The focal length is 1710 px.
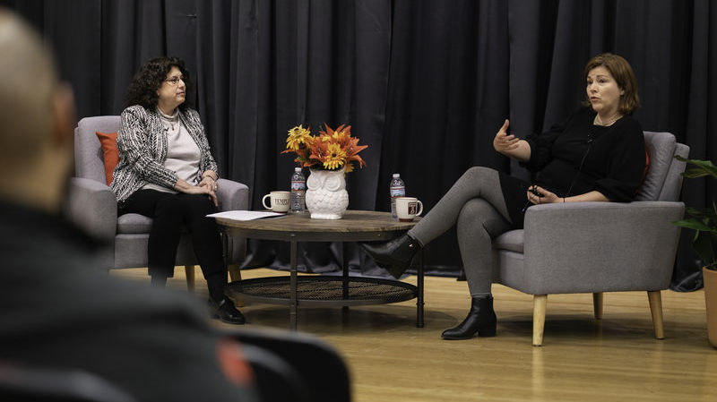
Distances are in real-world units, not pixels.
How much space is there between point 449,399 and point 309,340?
291 cm

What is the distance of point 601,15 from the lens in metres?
8.92

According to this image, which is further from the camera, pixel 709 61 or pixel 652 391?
pixel 709 61

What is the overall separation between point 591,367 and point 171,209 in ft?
7.53

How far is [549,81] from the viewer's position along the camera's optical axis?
9.13 meters

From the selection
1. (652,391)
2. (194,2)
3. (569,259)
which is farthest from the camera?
(194,2)

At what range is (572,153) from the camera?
7.02 metres

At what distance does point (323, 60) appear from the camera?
32.4ft

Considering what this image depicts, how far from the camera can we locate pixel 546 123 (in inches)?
356

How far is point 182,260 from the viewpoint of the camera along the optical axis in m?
7.59

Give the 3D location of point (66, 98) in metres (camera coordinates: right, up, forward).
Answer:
(-0.26, 0.09, 1.53)

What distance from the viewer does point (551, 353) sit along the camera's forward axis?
244 inches

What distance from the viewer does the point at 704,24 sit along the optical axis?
342 inches

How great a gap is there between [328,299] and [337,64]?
348 centimetres

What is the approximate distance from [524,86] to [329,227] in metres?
2.92

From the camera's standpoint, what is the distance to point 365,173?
31.9 feet

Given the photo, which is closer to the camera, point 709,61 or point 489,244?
point 489,244

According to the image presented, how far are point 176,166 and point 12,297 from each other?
6.64 m

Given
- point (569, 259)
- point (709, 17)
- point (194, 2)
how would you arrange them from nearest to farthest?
point (569, 259), point (709, 17), point (194, 2)

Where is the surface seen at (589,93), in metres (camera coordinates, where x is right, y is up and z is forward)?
(0.93, 0.43, 6.86)

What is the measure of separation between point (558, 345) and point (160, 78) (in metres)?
2.45

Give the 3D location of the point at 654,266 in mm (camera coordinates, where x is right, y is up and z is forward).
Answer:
(1138, -251, 6566)
